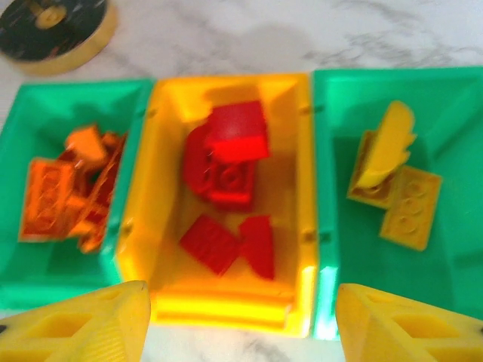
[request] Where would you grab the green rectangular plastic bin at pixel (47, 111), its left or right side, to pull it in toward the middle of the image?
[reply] right
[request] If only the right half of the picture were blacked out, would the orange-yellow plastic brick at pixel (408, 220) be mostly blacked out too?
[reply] yes
